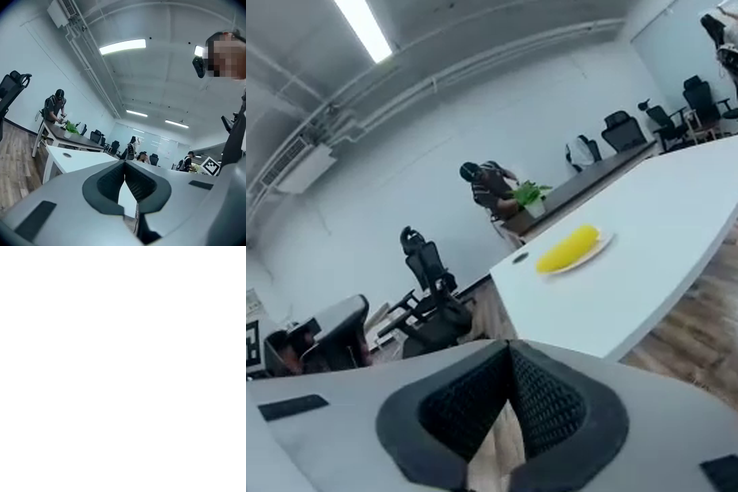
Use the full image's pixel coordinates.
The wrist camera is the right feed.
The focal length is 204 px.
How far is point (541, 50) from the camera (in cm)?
277.2
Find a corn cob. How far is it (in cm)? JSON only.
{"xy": [568, 249], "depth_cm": 42.9}
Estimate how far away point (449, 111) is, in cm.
275.2
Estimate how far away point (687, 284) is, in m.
0.217
